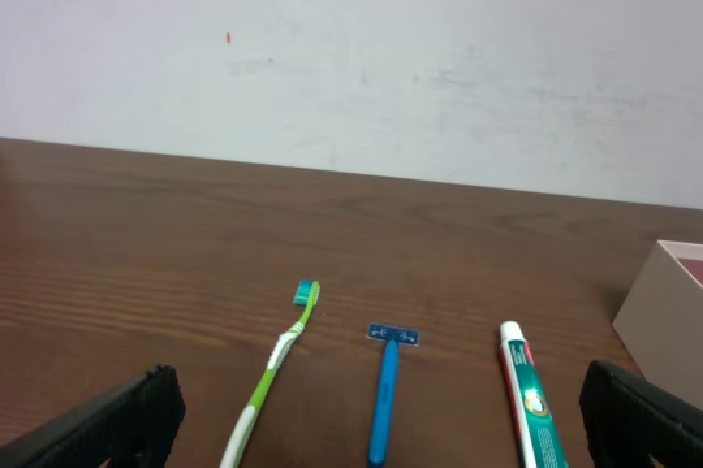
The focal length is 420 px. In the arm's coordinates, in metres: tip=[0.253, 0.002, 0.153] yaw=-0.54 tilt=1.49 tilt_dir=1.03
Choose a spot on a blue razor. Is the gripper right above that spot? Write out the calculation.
Blue razor: at (396, 336)
Spot straight below the gripper: below the picture
Offset right in the picture ≈ 0.036 m
Offset up in the picture ≈ 0.180 m
Picture right, in the arm's axes = (cos(yaw), sin(yaw)) = (cos(-0.54), sin(-0.54)) = (0.858, -0.514)
Picture up, in the arm's axes = (-sin(yaw), cos(yaw)) = (0.514, 0.858)
Move = offset right × picture right + offset up × picture up = 0.036 × (0.858, -0.514) + 0.180 × (0.514, 0.858) = (0.123, 0.136) m
Target = tip + move = (0.253, 0.002) + (0.123, 0.136) = (0.376, 0.138) m
Distance to move = √(0.123² + 0.136²) = 0.183 m
Lined up (within 0.02 m)? 0.183 ≥ 0.02, so no
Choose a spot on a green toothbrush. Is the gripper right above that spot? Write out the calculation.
Green toothbrush: at (306, 298)
Spot straight below the gripper: below the picture
Offset right in the picture ≈ -0.038 m
Offset up in the picture ≈ 0.216 m
Picture right, in the arm's axes = (cos(yaw), sin(yaw)) = (cos(-0.54), sin(-0.54)) = (0.858, -0.514)
Picture up, in the arm's axes = (-sin(yaw), cos(yaw)) = (0.514, 0.858)
Move = offset right × picture right + offset up × picture up = -0.038 × (0.858, -0.514) + 0.216 × (0.514, 0.858) = (0.078, 0.205) m
Target = tip + move = (0.253, 0.002) + (0.078, 0.205) = (0.331, 0.207) m
Distance to move = √(0.078² + 0.205²) = 0.219 m
Lined up (within 0.02 m)? 0.219 ≥ 0.02, so no
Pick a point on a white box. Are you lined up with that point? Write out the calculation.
White box: at (699, 323)
Spot straight below the gripper: below the picture
Offset right in the picture ≈ 0.231 m
Offset up in the picture ≈ 0.148 m
Picture right, in the arm's axes = (cos(yaw), sin(yaw)) = (cos(-0.54), sin(-0.54)) = (0.858, -0.514)
Picture up, in the arm's axes = (-sin(yaw), cos(yaw)) = (0.514, 0.858)
Move = offset right × picture right + offset up × picture up = 0.231 × (0.858, -0.514) + 0.148 × (0.514, 0.858) = (0.274, 0.008) m
Target = tip + move = (0.253, 0.002) + (0.274, 0.008) = (0.527, 0.010) m
Distance to move = √(0.274² + 0.008²) = 0.274 m
Lined up (within 0.02 m)? 0.274 ≥ 0.02, so no
